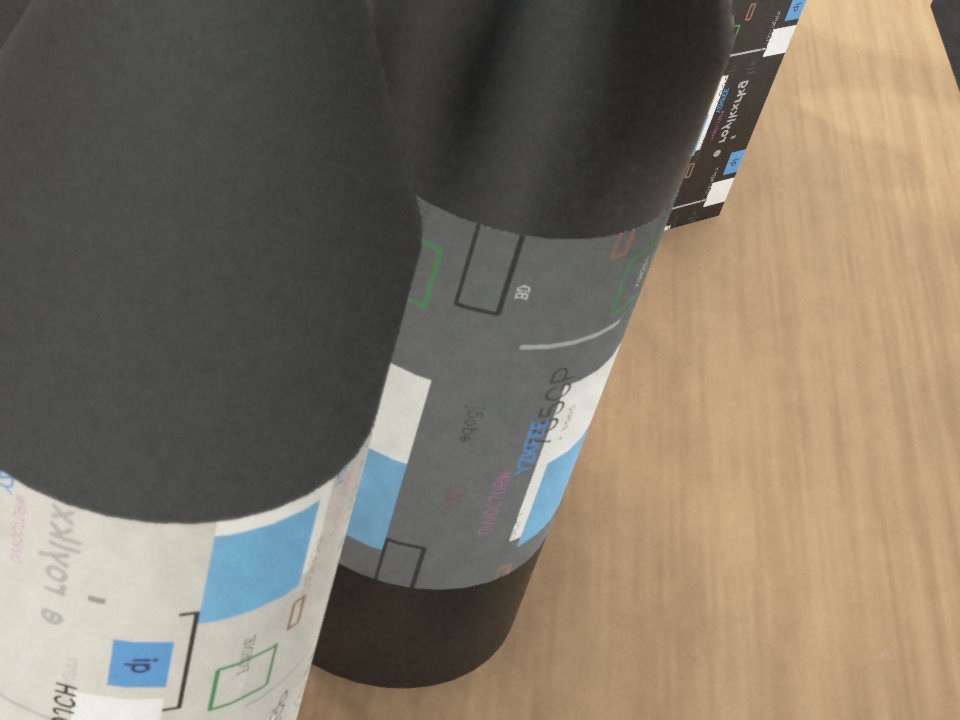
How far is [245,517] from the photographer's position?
26.6 centimetres

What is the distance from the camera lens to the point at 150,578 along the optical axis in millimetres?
269

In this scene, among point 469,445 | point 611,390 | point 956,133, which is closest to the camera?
point 469,445

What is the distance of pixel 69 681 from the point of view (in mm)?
287

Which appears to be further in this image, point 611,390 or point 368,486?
point 611,390

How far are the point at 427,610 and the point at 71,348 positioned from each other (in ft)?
0.636

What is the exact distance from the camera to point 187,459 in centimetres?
25.3

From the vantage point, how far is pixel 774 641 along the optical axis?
48.0cm

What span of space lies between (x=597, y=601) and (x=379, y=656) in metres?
0.076

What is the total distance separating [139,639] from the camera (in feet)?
0.917

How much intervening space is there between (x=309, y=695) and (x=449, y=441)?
0.092 meters

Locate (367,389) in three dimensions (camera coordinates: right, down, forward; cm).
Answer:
(-1.8, 0.5, 26.9)

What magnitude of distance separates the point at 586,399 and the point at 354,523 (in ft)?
0.207

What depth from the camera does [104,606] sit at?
10.77 inches

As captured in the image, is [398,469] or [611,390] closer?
[398,469]

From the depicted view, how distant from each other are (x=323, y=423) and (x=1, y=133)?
65mm

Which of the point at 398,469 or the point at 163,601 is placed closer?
the point at 163,601

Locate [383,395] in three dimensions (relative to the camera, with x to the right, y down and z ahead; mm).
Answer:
(-21, 8, 374)

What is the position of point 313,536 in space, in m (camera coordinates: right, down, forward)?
(-0.028, 0.030, 0.284)

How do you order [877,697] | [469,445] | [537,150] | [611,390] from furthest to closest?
[611,390] > [877,697] > [469,445] > [537,150]

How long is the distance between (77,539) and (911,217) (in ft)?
1.556

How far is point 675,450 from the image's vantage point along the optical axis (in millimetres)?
531

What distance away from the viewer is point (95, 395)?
0.244m
